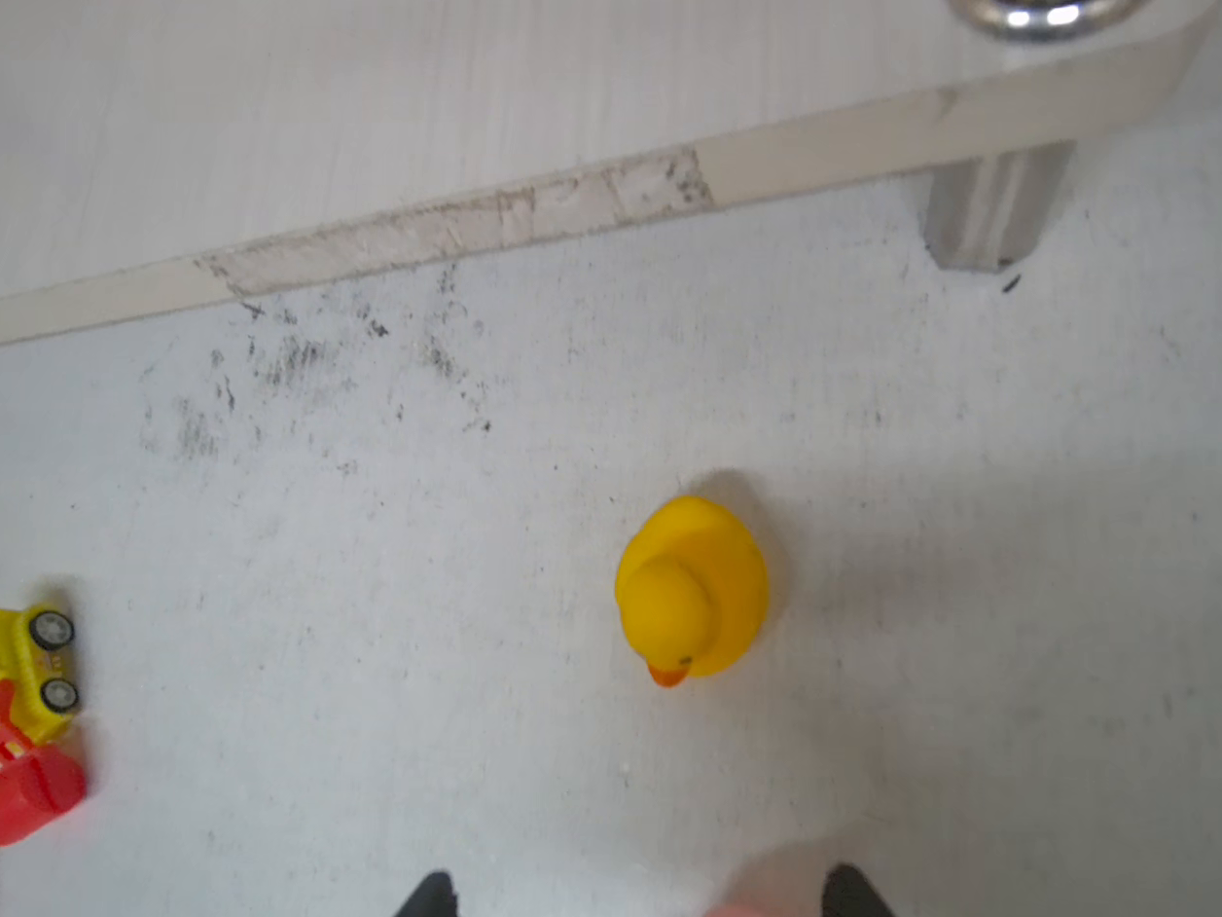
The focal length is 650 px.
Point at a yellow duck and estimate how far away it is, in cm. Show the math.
Pixel: (692, 572)
Opposite edges: (645, 523), (738, 658)
Span in pixels = √((738 − 645)² + (658 − 523)²) = 164 px
Physical span ≈ 3.5 cm
Distance from the camera = focal length × physical span / span in pixels = 650 × 3.5 / 164 = 13.9 cm
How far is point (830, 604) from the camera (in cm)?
15.4
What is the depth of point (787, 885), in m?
0.146
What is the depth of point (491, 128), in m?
0.133
